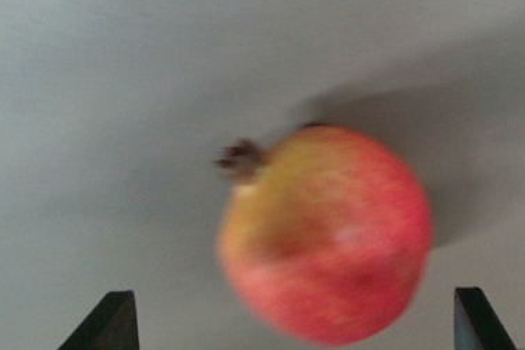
- fingertip-to-pomegranate at (x=326, y=234) lateral offset: right 1 centimeter
- the pomegranate at (x=326, y=234) vertical misalignment, end effector frame: up 2 centimeters
